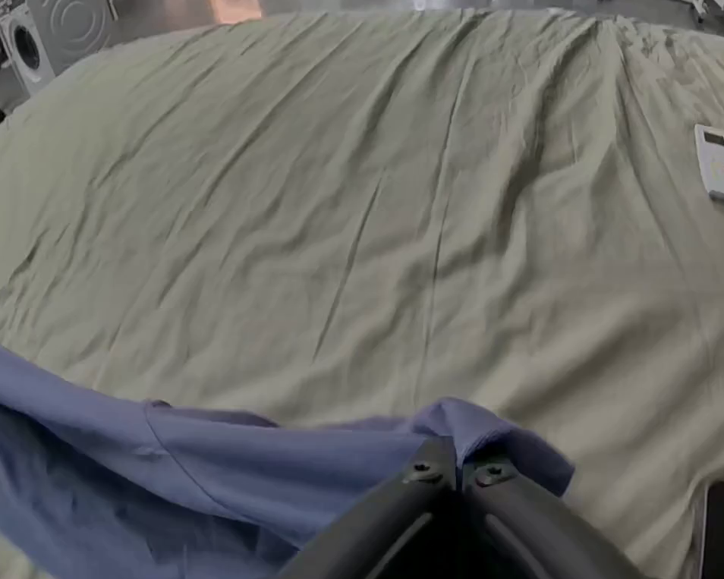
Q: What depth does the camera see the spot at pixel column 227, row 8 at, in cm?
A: 332.0 cm.
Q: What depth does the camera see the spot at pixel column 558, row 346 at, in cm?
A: 28.6 cm.
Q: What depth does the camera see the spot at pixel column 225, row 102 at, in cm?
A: 62.8 cm.
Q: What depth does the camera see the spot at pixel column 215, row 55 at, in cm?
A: 80.4 cm.
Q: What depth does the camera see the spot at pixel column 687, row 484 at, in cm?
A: 20.2 cm.
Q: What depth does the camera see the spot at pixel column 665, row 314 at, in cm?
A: 27.8 cm.
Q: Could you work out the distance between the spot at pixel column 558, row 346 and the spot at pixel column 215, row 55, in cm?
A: 87.5 cm.
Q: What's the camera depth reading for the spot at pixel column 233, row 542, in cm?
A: 23.7 cm.
